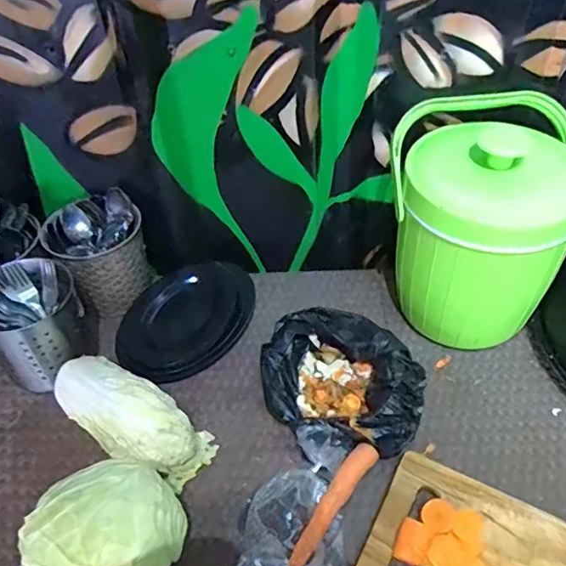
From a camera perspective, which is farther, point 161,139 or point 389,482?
point 161,139

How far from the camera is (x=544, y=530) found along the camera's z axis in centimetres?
54.4

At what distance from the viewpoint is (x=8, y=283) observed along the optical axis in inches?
28.17

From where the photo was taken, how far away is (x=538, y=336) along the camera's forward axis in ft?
2.364

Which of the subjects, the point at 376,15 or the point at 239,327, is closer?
the point at 376,15

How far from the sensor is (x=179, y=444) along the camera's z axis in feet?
1.985

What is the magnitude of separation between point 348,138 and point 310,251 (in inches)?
8.34

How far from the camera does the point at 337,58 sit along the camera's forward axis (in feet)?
2.091

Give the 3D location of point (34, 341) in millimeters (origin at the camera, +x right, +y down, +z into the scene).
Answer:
(-301, 71, 645)

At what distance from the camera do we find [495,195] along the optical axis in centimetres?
60.1

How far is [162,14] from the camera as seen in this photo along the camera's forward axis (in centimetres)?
64.1

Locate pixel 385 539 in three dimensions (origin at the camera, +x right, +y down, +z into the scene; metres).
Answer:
(0.112, 0.279, 0.561)

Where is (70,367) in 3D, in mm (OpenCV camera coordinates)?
(-270, 108, 673)

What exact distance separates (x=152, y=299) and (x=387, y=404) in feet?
1.278

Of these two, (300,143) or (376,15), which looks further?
(300,143)

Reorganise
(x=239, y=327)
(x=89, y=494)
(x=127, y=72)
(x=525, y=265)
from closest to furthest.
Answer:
(x=89, y=494) < (x=525, y=265) < (x=127, y=72) < (x=239, y=327)

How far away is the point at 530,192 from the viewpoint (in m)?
0.590

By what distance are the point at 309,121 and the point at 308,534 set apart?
51.7 centimetres

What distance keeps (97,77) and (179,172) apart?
17.1 centimetres

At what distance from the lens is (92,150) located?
755 mm

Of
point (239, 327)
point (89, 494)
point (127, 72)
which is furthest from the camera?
point (239, 327)

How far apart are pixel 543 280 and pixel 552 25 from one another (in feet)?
1.002

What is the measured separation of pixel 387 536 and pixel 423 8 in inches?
24.12
